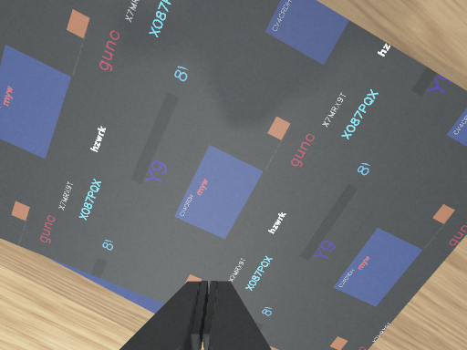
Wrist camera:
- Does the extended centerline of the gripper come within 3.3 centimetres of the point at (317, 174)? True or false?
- false
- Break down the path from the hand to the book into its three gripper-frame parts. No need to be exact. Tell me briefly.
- That's 1 centimetre to the right, 2 centimetres up and 6 centimetres forward.
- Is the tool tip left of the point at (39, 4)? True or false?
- false
